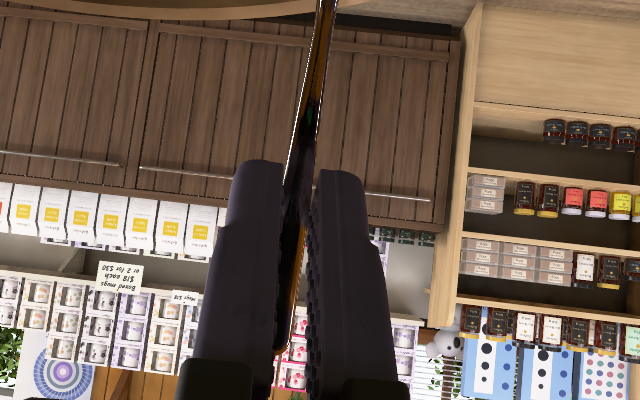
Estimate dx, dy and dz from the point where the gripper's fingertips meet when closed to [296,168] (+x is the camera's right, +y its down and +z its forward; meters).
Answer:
(0.000, -0.005, -0.004)

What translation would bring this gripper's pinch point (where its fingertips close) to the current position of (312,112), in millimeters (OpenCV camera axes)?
(4, -17, -10)

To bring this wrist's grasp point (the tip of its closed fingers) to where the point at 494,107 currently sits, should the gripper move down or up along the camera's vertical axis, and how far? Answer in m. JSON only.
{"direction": "up", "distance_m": 0.323}

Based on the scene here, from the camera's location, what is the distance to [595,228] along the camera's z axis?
225.7cm

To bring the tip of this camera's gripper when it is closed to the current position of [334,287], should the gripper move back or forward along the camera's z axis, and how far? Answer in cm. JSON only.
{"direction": "back", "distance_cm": 3.1}

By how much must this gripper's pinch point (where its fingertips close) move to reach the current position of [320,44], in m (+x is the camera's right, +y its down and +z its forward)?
(0.006, -0.031, -0.016)

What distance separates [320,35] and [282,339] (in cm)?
7.6

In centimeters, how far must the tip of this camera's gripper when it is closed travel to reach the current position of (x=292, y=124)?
197.0

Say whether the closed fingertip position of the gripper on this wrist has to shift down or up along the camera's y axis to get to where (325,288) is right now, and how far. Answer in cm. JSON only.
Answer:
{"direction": "down", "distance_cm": 1.8}

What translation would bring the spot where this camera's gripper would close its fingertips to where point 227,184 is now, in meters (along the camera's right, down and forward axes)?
(-0.341, -0.056, 1.926)

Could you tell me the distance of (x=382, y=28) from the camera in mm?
2179

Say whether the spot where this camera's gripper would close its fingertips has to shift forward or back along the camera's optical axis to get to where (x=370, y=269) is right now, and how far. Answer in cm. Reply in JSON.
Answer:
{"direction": "back", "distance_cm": 2.7}

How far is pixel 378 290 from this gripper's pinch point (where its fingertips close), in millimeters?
39

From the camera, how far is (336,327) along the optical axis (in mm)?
93

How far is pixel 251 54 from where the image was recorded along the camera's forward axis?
83.14 inches

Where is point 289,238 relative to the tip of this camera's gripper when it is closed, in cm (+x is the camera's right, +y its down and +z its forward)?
(-0.2, 1.1, 0.3)

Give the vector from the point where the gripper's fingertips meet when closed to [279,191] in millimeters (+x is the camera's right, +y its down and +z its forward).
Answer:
(-3, 0, -14)

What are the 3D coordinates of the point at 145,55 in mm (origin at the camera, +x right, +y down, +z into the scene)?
(-673, -557, 2118)
